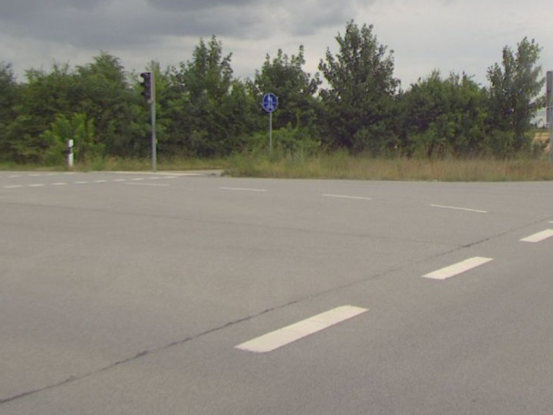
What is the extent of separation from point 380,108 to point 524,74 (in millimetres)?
7419

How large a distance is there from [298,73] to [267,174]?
44.7ft

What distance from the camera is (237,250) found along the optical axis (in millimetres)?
8865

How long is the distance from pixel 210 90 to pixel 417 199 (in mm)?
19680

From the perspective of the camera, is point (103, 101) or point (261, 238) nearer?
point (261, 238)

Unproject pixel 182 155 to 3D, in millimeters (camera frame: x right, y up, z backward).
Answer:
(-3794, 2087, -31908)

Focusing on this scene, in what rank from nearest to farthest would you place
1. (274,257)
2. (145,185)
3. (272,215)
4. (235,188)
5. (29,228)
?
1. (274,257)
2. (29,228)
3. (272,215)
4. (235,188)
5. (145,185)

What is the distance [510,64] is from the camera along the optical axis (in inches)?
1407

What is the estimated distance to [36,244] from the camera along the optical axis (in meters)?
9.33

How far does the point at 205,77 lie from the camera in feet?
110

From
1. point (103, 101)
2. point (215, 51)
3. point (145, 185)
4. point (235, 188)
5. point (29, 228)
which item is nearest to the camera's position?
point (29, 228)

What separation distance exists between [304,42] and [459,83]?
779 centimetres

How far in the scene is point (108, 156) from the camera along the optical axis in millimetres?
29856

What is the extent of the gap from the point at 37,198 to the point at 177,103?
18.0m

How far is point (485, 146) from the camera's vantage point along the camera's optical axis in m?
36.5

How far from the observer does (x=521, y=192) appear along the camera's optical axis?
55.6 ft

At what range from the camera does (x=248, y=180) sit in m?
20.5

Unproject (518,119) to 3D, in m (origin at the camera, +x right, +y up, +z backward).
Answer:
(11.95, 4.13, -36.36)

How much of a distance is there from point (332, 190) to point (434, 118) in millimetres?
21735

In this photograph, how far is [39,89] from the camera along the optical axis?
102 ft

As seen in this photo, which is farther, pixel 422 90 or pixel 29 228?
pixel 422 90

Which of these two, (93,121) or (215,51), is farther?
(215,51)

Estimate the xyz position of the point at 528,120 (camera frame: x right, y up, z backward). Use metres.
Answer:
(12.25, 4.07, -35.79)
